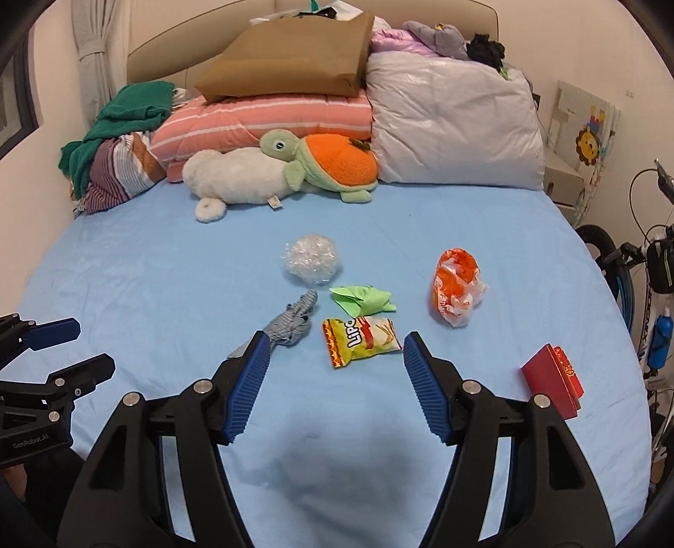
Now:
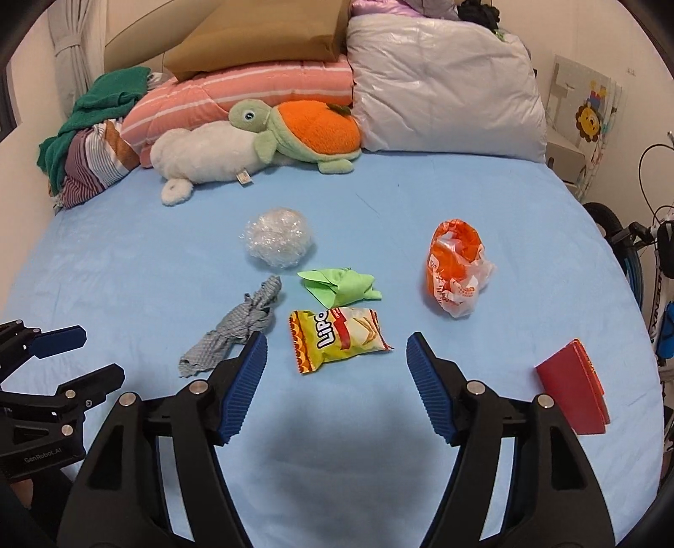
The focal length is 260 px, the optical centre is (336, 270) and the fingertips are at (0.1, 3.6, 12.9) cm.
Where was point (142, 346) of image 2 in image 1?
[188, 347]
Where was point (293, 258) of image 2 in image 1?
[326, 276]
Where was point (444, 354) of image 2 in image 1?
[442, 355]
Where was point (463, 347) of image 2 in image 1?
[462, 351]
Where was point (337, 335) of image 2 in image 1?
[363, 337]
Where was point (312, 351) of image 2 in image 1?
[343, 350]
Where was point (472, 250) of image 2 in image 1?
[469, 273]
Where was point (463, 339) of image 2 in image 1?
[462, 344]
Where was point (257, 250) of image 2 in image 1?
[296, 268]
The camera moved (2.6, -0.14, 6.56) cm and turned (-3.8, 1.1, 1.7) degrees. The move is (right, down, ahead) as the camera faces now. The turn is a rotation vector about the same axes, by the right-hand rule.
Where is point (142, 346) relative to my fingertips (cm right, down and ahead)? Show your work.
Match in image 1: (188, 347)
Lens distortion: too large to triangulate
Estimated depth ≈ 23.3 cm
Right of the camera ≈ -22.9 cm
Down from the camera ≈ 8.9 cm
From the fingertips = (right, down, depth) − fingertips = (-22.9, 8.9, 23.3) − (0.1, 3.6, 12.9) = (-23.0, 5.3, 10.4) cm
Is that point where the fingertips would close? no
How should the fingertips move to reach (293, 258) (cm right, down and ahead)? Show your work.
Match in image 1: (326, 276)
Lens distortion: small
Without the rotation = (326, 276) rotated by (3.8, -1.1, -1.7) degrees = (321, 259)
Shift in x = 321 − 293 = 28 px
Pixels from centre = 321 − 336 = -15 px
Depth = (focal length × move right − pixels from centre × move ahead) ÷ shift = (260 × 2.6 − (-15) × 6.56) ÷ 28 = (676 − (-98.4)) ÷ 28 = 774.4 ÷ 28 = 27.7 cm
Right of the camera = (x − centre x) × depth ÷ focal length = (293 − 336) × 27.7 ÷ 260 = -4.6 cm
Down from the camera = (y − centre y) × depth ÷ focal length = (258 − 270) × 27.7 ÷ 260 = -1.3 cm
From the fingertips = (right, down, depth) − fingertips = (-4.6, -1.3, 27.7) − (0.1, 3.6, 12.9) = (-4.7, -4.9, 14.8) cm
Is that point where the fingertips would close? no
